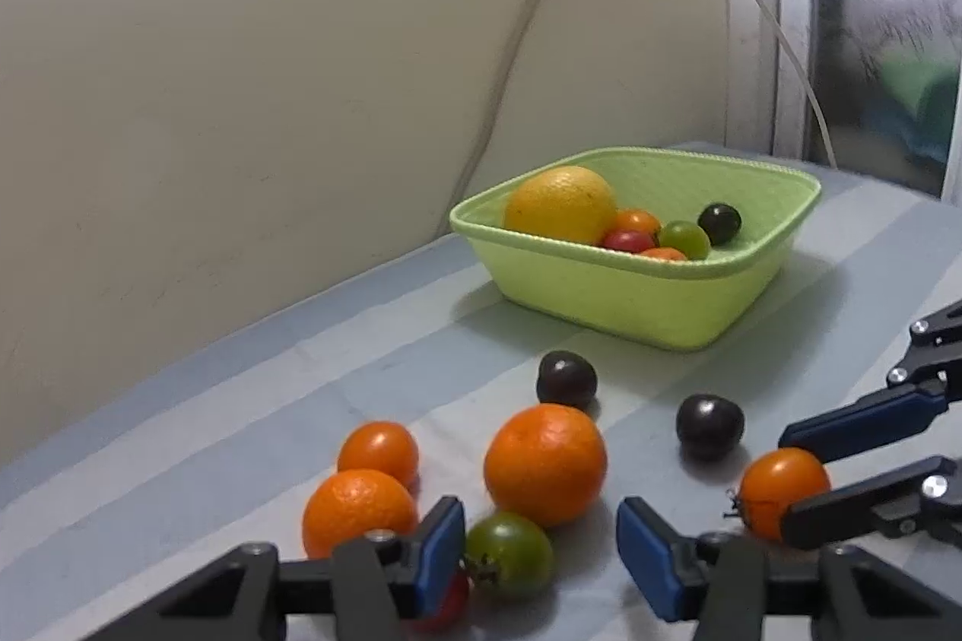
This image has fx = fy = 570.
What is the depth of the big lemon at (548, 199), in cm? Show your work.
True size ≈ 5.9 cm
Edges: (511, 193), (616, 211)
Size in the image = √((616 - 511)² + (211 - 193)²) = 107 px
Depth = focal length · true size / size in the image = 570 · 5.9 / 107 = 31.4 cm
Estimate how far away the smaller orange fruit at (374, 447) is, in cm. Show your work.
True size ≈ 2.8 cm
Edges: (345, 441), (418, 458)
Size in the image = √((418 - 345)² + (458 - 441)²) = 75 px
Depth = focal length · true size / size in the image = 570 · 2.8 / 75 = 21.3 cm
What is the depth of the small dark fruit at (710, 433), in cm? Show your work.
True size ≈ 2.4 cm
Edges: (710, 395), (710, 461)
Size in the image = 461 - 395 = 66 px
Depth = focal length · true size / size in the image = 570 · 2.4 / 66 = 20.7 cm
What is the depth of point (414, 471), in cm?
20.7
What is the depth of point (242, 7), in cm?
25.5
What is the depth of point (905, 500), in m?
0.13
